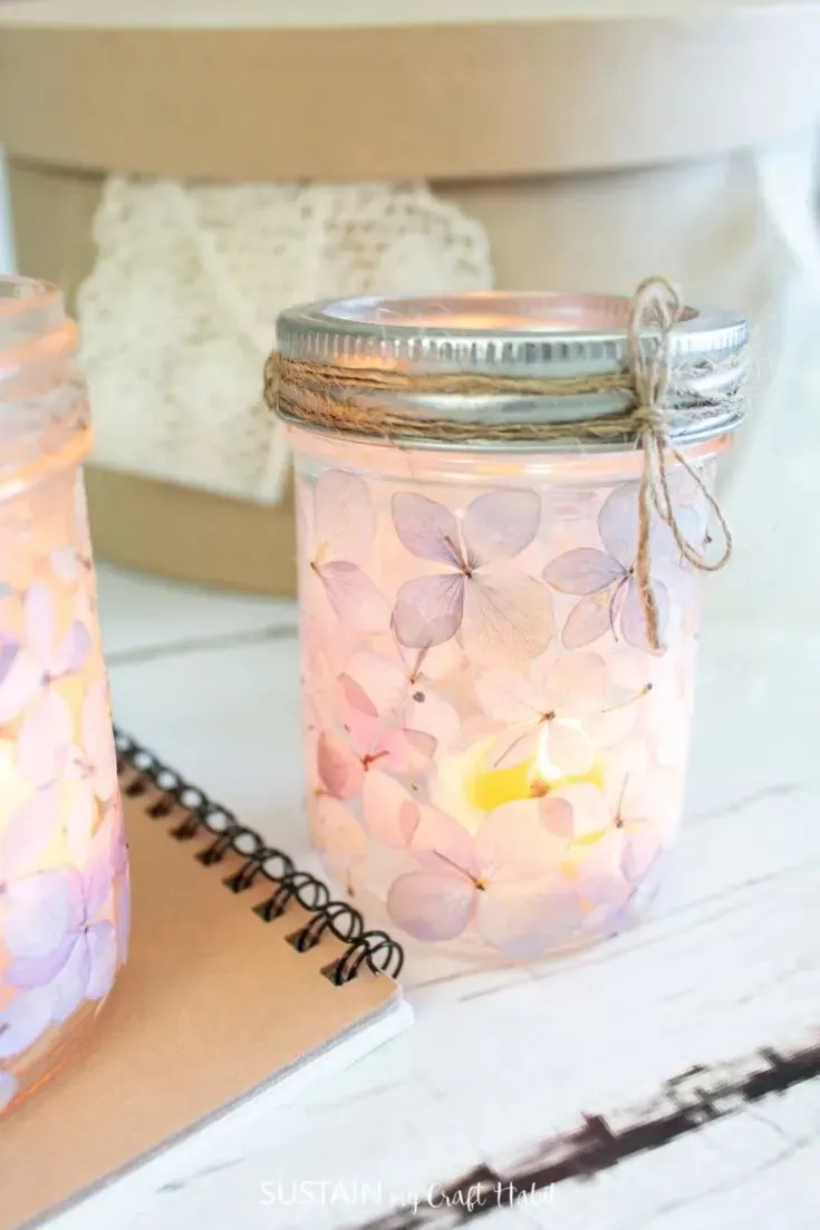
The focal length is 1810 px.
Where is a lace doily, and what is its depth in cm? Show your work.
Pixel: (227, 310)
Endpoints: (94, 403), (426, 189)
Size in the image = sqrt((426 - 94)^2 + (403 - 189)^2) = 395 px
Real size: about 9.0 cm
Distance from the camera = focal length * real size / size in the image = 1810 * 9.0 / 395 = 41.2 cm
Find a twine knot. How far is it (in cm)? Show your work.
Pixel: (656, 443)
Endpoints: (649, 281), (661, 646)
Size in the image = sqrt((661 - 649)^2 + (646 - 281)^2) = 365 px
Real size: about 5.6 cm
Distance from the camera = focal length * real size / size in the image = 1810 * 5.6 / 365 = 27.8 cm
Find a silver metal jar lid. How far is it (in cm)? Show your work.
Pixel: (515, 355)
Endpoints: (280, 344), (741, 377)
Size in the image = sqrt((741 - 280)^2 + (377 - 344)^2) = 462 px
Real size: about 7.1 cm
Distance from the camera = focal length * real size / size in the image = 1810 * 7.1 / 462 = 27.8 cm
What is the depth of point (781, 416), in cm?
44.8
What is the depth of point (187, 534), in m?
0.450
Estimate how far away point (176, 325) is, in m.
0.419
